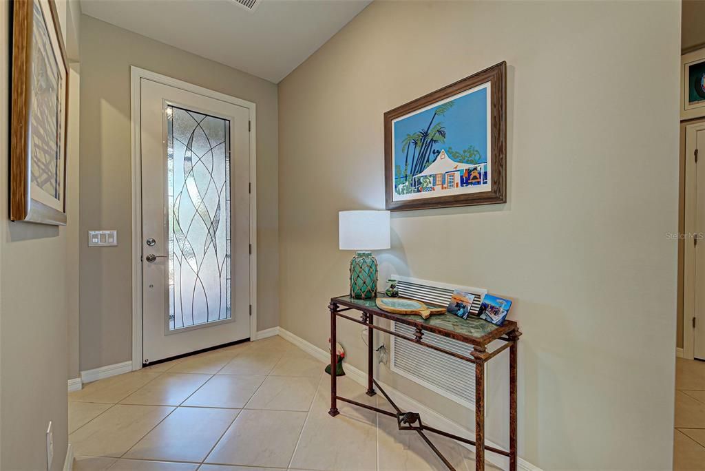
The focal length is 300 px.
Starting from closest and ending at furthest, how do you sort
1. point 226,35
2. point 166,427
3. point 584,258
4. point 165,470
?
1. point 584,258
2. point 165,470
3. point 166,427
4. point 226,35

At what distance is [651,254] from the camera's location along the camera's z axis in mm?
1056

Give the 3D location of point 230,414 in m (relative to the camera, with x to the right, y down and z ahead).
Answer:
(-0.76, 1.12, 1.87)

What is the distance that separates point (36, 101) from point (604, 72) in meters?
1.88

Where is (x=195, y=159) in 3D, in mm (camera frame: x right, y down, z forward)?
(-1423, -691, 2725)

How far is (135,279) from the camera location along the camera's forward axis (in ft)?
8.06

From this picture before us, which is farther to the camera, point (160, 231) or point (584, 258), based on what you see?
point (160, 231)

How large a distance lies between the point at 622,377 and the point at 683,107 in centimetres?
251

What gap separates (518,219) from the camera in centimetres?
139

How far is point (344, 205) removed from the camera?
2.38 meters

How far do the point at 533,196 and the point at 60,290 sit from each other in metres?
2.16

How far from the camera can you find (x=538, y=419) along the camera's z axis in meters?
1.33

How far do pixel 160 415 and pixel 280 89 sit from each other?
3.05 m

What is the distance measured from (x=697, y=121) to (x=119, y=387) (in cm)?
473

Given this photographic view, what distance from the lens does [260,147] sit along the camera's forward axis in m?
3.15

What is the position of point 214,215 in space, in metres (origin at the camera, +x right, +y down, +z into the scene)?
(-1.30, -0.19, 2.83)

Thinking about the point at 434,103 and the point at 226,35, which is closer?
the point at 434,103

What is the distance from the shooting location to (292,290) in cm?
304

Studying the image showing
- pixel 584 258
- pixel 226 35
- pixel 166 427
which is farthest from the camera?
pixel 226 35

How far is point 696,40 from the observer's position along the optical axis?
2.10m

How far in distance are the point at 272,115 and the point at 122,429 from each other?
2.88m

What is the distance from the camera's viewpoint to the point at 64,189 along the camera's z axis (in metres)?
1.35

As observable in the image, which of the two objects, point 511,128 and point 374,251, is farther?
point 374,251
